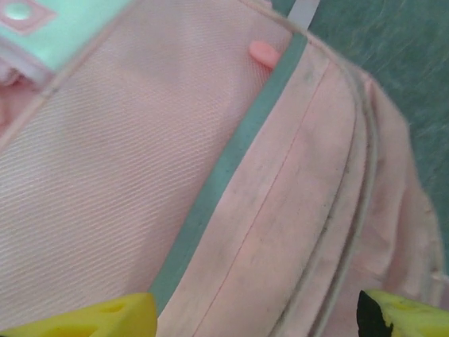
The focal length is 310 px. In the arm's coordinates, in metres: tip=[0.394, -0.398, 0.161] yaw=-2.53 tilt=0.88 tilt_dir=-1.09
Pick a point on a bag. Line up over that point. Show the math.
Bag: pixel (156, 138)
Spot straight below the gripper: (240, 314)
Error right in the image ≈ -0.042 m
Error up in the image ≈ 0.080 m
Image right, in the arm's axes = (cos(yaw), sin(yaw)) = (cos(-2.53), sin(-2.53)) = (-0.819, -0.574)
Image up, in the arm's axes = (-sin(yaw), cos(yaw)) = (0.574, -0.819)
Move = error right * image right + error up * image up = -0.042 * (-0.819, -0.574) + 0.080 * (0.574, -0.819) = (0.080, -0.041) m
New position = tip + move = (0.394, -0.398) + (0.080, -0.041) = (0.474, -0.439) m
Length of the move = sqrt(0.080^2 + (-0.041)^2) = 0.090 m
Lined up before moving (within 0.02 m)? 0.090 >= 0.02, so no
